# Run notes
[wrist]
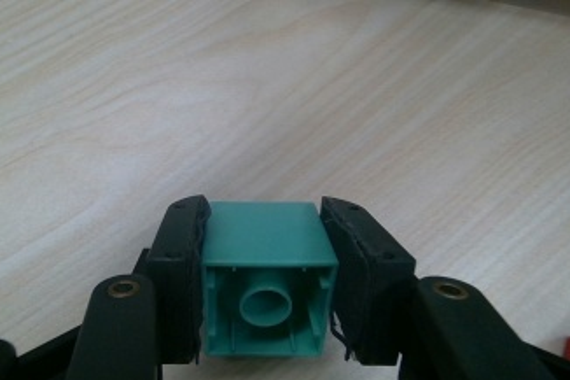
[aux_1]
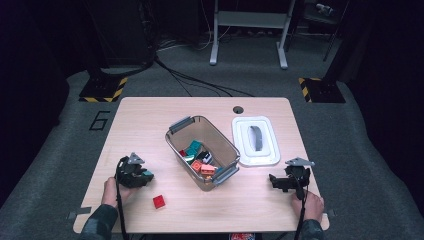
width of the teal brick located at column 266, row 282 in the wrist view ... 28 mm.
